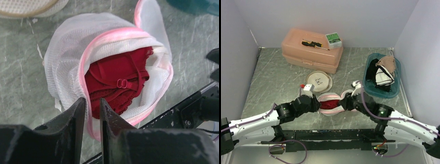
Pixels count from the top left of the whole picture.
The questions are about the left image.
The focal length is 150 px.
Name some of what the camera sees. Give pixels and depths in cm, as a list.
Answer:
- laundry bag (66, 51): 16.7 cm
- red bra (114, 78): 18.5 cm

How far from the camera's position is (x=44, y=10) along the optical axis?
0.204 metres

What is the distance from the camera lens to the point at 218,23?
526mm

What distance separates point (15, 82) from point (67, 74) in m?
0.110

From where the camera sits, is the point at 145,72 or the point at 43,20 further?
the point at 43,20

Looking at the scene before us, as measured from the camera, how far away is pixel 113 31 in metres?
0.177

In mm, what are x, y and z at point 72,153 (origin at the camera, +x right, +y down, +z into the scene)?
(-20, 38, 77)

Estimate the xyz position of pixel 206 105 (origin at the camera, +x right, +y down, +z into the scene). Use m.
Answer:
(0.257, 0.063, 0.409)

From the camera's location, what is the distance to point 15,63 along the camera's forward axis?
0.684ft

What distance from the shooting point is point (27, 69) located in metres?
0.217

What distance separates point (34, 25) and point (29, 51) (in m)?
0.043

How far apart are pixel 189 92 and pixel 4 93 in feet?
1.417

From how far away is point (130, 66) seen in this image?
195mm

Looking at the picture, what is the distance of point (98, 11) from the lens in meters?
0.286

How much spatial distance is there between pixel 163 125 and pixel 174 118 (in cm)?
4.2

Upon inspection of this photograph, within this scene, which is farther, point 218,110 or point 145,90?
point 218,110

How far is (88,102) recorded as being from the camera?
0.462 feet

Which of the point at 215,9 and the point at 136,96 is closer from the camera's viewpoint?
the point at 136,96
